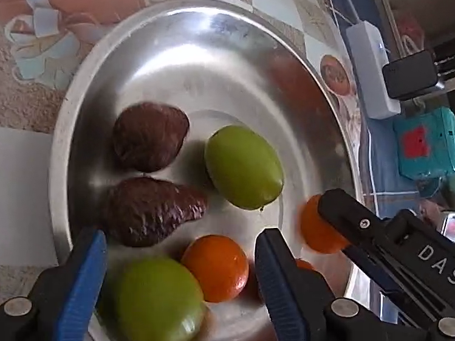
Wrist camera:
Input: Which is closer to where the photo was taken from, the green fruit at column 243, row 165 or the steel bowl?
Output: The green fruit
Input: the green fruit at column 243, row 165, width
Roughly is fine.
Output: 0.04 meters
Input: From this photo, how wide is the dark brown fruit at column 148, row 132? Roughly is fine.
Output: 0.03 meters
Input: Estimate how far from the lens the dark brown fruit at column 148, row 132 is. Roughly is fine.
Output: 0.18 meters
